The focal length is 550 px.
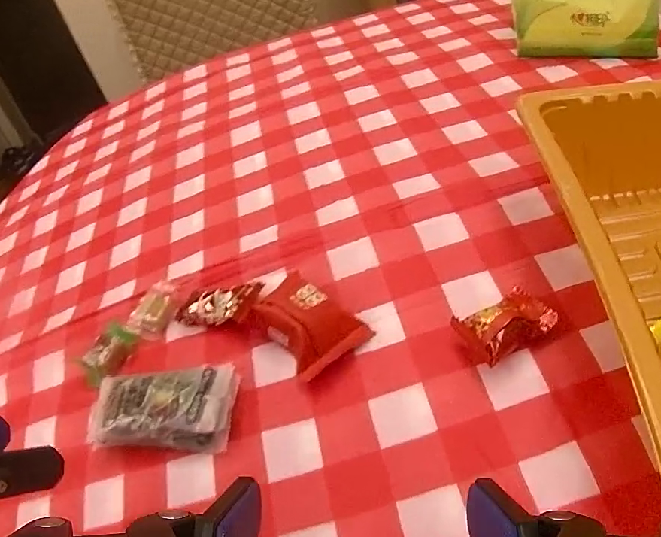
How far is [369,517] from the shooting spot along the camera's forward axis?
220mm

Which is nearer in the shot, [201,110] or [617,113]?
[617,113]

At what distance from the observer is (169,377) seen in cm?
28.7

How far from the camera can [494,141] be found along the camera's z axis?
392mm

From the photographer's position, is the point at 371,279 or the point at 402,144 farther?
the point at 402,144

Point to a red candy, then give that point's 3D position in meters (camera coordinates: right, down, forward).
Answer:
(505, 322), at (0.081, 0.024, 0.251)

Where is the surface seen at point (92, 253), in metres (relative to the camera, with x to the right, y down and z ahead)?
(-0.200, -0.018, 0.445)

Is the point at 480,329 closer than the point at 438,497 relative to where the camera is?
No

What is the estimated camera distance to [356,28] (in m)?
0.64

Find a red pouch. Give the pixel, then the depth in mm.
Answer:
(314,322), 283 mm

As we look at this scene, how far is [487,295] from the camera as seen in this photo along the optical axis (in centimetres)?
28.9

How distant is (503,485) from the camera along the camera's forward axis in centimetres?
21.3

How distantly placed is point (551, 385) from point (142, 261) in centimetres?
30.1

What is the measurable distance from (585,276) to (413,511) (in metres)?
0.16

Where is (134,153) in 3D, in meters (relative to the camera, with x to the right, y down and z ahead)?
(-0.202, -0.123, 0.554)

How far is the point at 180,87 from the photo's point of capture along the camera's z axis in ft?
2.16

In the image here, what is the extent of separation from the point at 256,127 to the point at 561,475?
403mm

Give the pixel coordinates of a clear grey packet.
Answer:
(167, 403)

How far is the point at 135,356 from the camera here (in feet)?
1.10

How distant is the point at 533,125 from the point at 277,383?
192 millimetres

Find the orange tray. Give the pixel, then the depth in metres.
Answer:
[607,165], 0.307 metres
